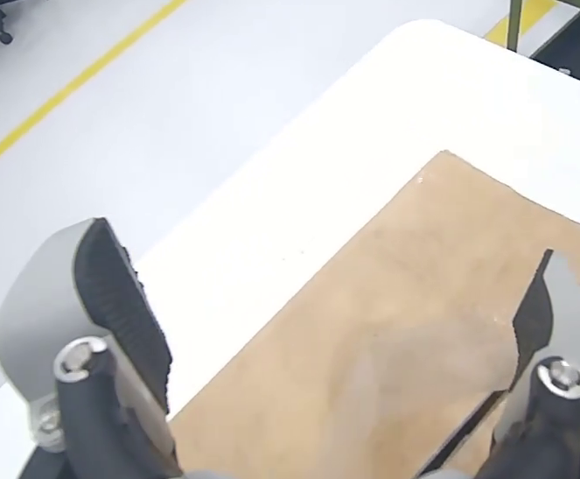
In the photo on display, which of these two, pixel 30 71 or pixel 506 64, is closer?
pixel 506 64

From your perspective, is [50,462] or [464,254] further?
[464,254]

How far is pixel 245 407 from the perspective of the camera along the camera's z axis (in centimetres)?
24.9

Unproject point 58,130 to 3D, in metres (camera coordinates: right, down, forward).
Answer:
(-1.012, -0.477, 1.887)

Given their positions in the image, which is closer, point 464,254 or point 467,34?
point 464,254

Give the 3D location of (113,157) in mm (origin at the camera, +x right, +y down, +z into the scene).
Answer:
(-683, -318, 1671)

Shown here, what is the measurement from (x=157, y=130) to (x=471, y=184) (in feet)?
5.196

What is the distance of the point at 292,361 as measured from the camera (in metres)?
0.250

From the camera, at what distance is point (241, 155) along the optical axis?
1.442 meters

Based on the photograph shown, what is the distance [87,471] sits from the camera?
71mm

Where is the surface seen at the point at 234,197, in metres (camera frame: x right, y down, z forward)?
(-0.069, -0.053, 0.536)

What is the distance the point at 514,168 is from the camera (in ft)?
1.378

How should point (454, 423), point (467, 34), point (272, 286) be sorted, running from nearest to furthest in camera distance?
1. point (454, 423)
2. point (272, 286)
3. point (467, 34)

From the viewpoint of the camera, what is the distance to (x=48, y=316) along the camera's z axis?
8.8 cm

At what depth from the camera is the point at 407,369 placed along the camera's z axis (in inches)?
8.80

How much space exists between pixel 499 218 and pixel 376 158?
0.864 ft

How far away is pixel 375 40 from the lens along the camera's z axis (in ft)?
4.823

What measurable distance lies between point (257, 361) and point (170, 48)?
1.940 m

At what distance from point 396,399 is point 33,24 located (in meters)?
3.066

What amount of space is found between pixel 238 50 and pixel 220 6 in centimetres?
37.3

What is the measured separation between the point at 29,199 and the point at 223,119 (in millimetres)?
859

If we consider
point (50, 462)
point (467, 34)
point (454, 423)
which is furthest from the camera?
point (467, 34)

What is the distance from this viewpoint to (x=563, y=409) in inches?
2.86
